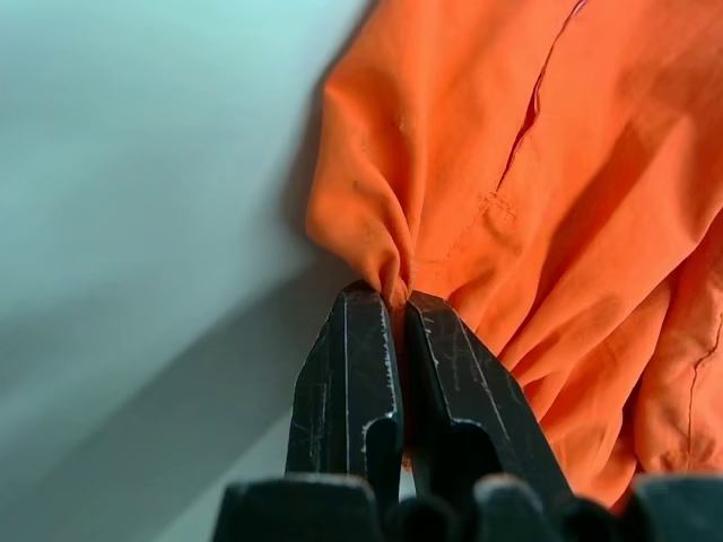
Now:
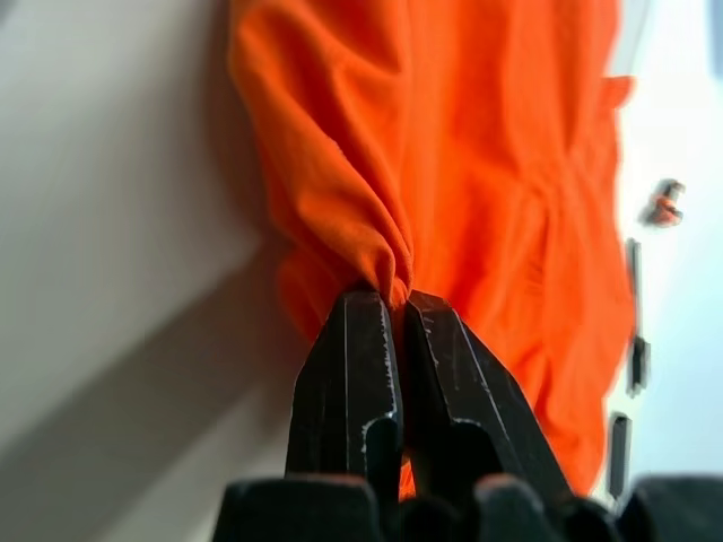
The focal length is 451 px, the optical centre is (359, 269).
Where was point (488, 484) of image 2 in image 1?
on the gripper
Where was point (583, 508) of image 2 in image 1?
on the gripper
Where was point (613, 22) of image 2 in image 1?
out of view
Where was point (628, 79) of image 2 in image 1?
out of view
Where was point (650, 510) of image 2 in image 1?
on the gripper
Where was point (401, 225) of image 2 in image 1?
moved
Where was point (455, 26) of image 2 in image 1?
out of view
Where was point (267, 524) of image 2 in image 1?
on the gripper
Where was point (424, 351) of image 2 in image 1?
on the gripper
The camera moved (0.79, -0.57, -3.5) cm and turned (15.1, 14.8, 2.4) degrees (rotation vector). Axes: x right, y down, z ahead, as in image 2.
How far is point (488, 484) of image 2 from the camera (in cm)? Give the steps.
In image 1: it moves with the camera, so can't triangulate
Depth by eye: about 5.2 cm
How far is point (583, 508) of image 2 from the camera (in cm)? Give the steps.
In image 1: it moves with the camera, so can't triangulate
Depth by eye: about 5.0 cm
